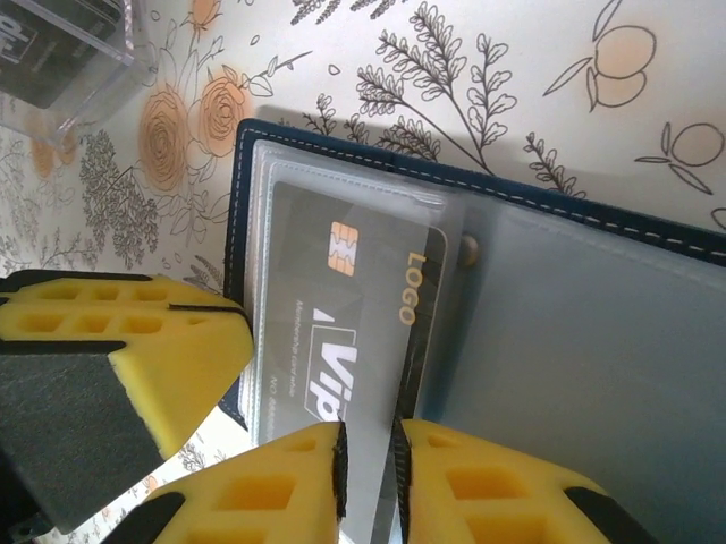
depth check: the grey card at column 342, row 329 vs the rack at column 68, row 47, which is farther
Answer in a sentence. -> Of the two, the grey card at column 342, row 329 and the rack at column 68, row 47, the farther is the rack.
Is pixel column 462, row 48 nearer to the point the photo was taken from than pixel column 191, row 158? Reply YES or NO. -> YES
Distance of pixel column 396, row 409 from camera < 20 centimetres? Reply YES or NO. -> YES
